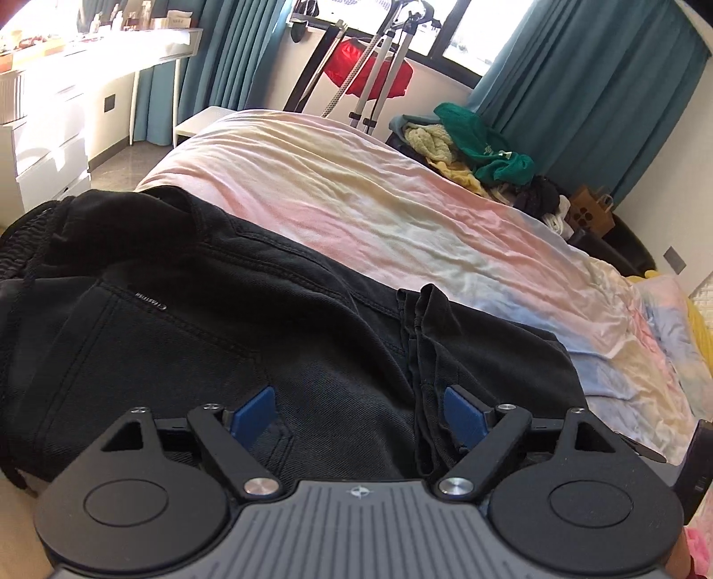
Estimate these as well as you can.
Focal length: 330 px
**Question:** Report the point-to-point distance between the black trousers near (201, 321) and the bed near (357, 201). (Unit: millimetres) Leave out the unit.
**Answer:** 360

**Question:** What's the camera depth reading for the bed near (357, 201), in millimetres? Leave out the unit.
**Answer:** 524

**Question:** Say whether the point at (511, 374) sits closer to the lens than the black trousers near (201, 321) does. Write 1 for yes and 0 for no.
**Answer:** 0

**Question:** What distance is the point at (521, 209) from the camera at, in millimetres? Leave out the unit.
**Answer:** 1369

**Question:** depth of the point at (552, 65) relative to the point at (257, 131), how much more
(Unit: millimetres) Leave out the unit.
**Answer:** 712

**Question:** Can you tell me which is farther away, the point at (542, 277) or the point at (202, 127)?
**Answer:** point at (202, 127)

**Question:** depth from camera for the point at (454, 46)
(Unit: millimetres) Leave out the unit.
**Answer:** 1450

